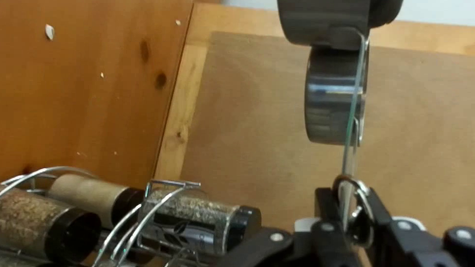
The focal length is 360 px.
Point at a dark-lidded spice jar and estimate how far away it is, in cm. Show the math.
Pixel: (28, 222)
Edges: (30, 254), (47, 198)
Size in pixels = sqrt((47 - 30)^2 + (254 - 198)^2) = 59 px
Real size ≈ 4.4 cm
Depth = focal length * real size / size in pixels = 360 * 4.4 / 59 = 26.8 cm
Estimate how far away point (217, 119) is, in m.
0.539
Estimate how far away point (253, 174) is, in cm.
52.1
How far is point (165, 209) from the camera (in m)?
0.277
